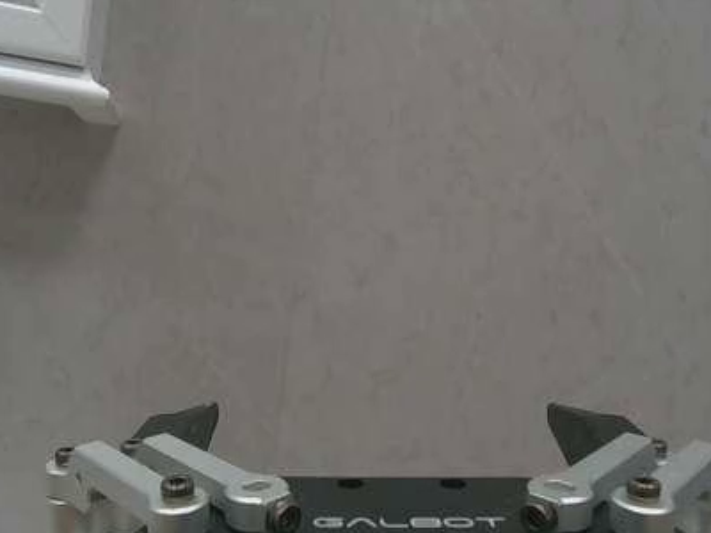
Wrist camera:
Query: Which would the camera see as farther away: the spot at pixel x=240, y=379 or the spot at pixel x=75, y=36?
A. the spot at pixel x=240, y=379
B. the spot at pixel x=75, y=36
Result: A
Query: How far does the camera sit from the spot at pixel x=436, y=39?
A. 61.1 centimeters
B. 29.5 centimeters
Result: A
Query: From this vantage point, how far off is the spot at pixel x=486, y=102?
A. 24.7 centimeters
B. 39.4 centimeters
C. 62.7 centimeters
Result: C
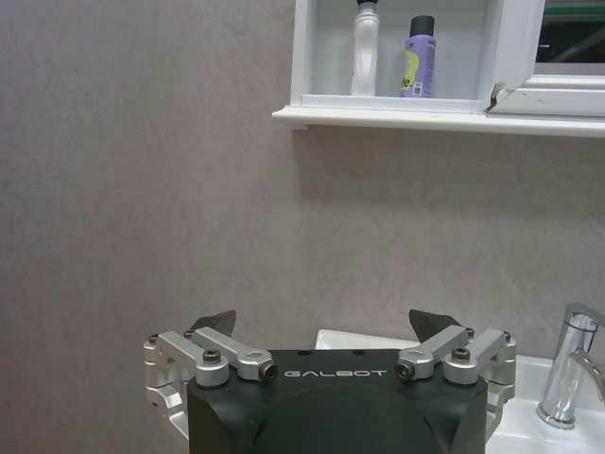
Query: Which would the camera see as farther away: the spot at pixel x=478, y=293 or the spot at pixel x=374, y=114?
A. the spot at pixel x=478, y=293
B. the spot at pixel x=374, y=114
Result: A
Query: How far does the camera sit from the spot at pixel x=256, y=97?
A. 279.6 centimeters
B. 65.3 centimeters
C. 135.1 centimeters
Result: B
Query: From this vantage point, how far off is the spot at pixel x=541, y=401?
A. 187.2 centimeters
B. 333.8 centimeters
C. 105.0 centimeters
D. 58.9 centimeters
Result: D
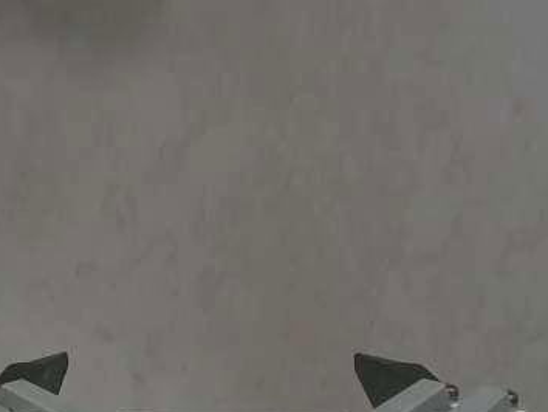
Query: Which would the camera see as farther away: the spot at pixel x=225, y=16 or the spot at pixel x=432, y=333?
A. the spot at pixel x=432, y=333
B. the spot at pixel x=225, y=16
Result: A
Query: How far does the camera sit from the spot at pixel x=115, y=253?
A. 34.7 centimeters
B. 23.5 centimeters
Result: A
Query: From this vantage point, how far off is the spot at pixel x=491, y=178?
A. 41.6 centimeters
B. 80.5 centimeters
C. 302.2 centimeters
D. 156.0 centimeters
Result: A
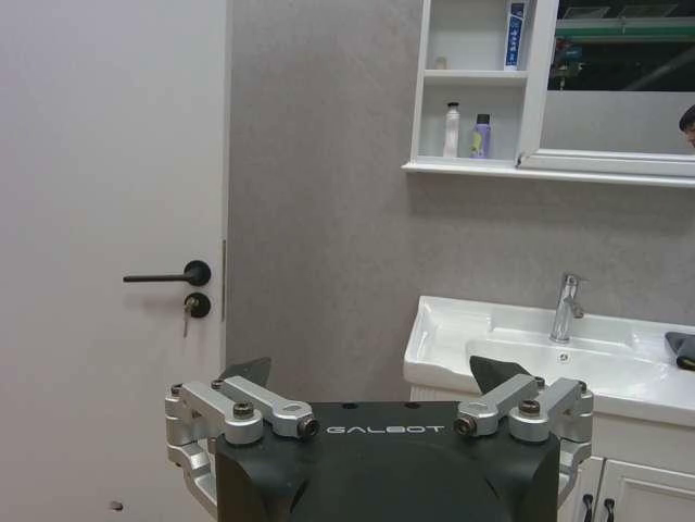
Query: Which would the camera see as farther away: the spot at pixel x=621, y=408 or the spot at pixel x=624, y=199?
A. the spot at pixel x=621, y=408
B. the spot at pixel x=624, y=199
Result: B
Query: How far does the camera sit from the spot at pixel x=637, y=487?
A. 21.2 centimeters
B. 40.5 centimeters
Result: A
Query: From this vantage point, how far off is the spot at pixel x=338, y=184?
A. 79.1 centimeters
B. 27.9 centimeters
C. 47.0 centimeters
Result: B
